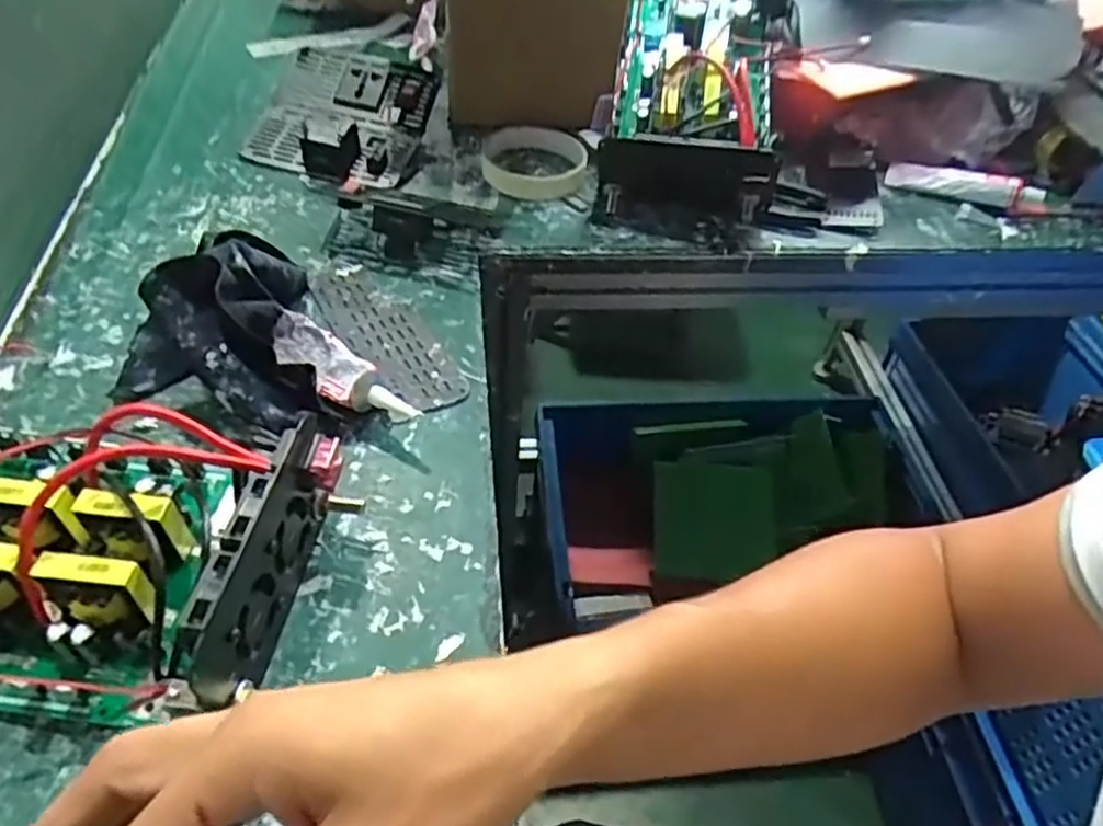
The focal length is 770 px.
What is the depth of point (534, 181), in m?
0.615
